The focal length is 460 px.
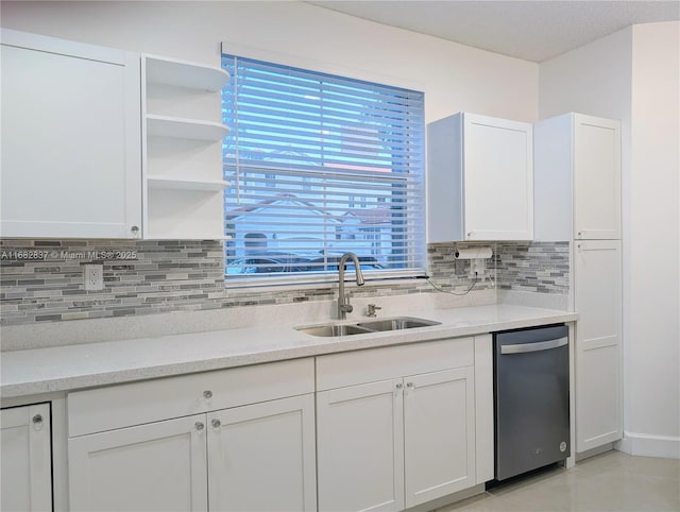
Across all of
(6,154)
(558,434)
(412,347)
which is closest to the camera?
(6,154)

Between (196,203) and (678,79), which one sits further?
(678,79)

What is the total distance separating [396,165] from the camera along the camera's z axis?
2949 millimetres

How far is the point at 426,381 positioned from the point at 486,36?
2248 millimetres

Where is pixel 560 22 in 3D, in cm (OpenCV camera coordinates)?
(134, -142, 279)

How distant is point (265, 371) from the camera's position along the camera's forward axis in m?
1.82

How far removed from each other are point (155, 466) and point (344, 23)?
2450mm

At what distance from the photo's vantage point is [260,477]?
181 centimetres

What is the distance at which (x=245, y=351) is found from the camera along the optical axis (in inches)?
71.4

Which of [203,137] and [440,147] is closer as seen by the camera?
[203,137]

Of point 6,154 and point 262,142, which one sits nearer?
point 6,154

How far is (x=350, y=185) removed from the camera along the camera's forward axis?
109 inches

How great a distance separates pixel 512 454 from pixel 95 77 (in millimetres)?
2665

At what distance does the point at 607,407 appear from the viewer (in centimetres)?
285

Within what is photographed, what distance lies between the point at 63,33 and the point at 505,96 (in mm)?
2735

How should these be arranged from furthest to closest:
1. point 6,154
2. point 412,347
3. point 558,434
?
point 558,434, point 412,347, point 6,154

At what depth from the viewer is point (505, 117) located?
330 cm

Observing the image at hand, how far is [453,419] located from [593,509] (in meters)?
0.83

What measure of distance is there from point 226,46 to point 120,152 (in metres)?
0.88

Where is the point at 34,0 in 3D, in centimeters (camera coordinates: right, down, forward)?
(-129, -108, 195)

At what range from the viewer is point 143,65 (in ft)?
6.14

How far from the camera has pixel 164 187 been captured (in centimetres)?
211

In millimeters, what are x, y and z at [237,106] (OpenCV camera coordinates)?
(-540, -786, 2416)
